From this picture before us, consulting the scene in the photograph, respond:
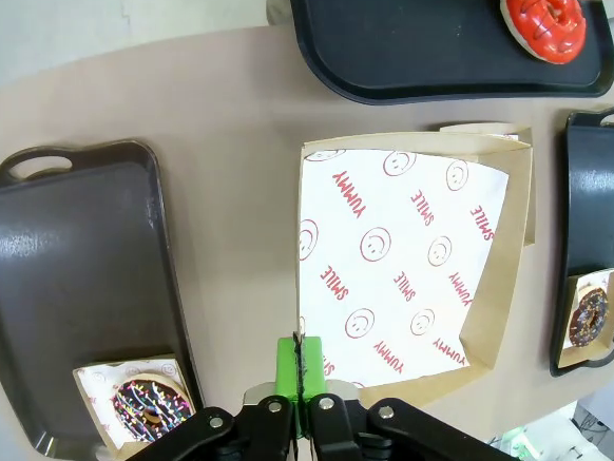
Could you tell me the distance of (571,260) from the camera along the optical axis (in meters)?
0.450

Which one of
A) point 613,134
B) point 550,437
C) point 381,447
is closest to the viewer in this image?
point 381,447

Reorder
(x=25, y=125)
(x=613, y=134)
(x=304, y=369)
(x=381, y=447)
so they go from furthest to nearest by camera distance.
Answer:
1. (x=613, y=134)
2. (x=25, y=125)
3. (x=304, y=369)
4. (x=381, y=447)

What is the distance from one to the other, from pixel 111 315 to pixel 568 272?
597 mm

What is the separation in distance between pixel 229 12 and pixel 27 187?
1.018 m

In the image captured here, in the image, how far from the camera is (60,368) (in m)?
0.384

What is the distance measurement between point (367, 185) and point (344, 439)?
3.94 inches

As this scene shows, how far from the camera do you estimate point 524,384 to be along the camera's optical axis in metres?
0.489

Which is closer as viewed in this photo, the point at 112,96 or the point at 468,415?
the point at 112,96

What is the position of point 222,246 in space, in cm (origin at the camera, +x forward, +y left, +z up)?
(38.9, 8.8, -1.6)

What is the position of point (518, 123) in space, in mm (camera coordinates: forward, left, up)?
(409, -260, 133)

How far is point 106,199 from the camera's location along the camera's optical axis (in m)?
0.361

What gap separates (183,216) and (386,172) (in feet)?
0.898

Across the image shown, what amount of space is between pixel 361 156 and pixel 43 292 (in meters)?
0.405

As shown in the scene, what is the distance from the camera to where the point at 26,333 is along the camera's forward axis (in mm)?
370

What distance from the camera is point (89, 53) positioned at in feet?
3.461

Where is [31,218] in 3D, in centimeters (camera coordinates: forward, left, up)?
(35.1, 31.0, 1.5)

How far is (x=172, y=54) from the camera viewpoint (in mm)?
347

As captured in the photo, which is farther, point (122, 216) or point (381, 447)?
point (122, 216)

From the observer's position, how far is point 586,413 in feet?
5.652

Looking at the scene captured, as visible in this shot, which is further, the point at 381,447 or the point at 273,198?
the point at 273,198

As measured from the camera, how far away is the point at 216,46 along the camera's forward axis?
0.352 m

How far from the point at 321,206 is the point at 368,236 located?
0.086ft
